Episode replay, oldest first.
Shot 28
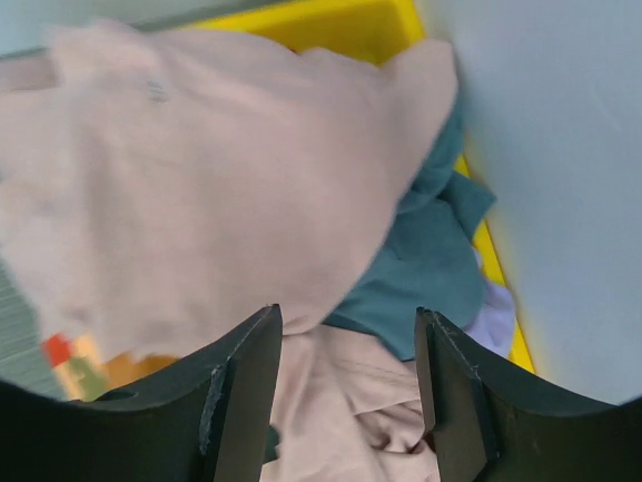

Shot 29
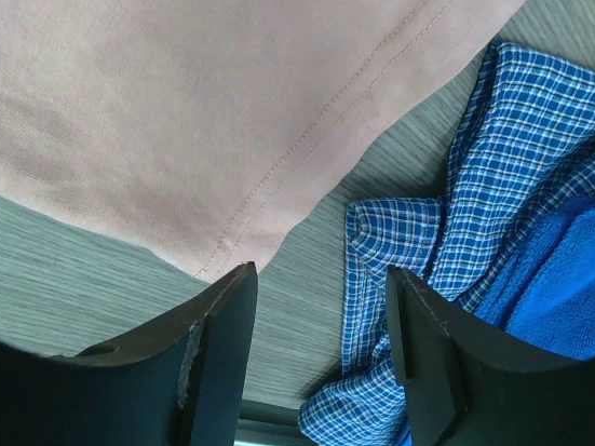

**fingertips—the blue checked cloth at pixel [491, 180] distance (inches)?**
around 3.4 in

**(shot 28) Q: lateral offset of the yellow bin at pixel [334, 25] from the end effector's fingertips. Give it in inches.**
0.6 in left

